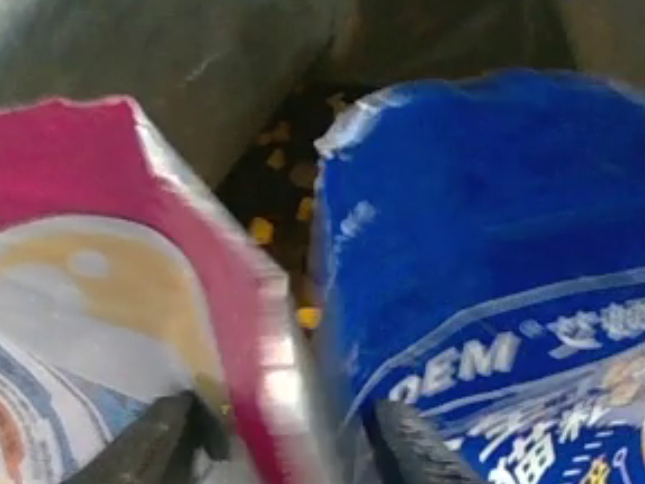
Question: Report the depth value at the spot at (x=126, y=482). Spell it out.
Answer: eleven centimetres

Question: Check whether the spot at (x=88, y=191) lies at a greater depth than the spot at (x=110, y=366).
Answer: nope

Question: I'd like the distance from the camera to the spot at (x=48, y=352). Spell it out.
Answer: fourteen centimetres

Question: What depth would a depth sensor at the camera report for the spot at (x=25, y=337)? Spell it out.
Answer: thirteen centimetres

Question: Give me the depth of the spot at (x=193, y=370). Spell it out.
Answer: thirteen centimetres

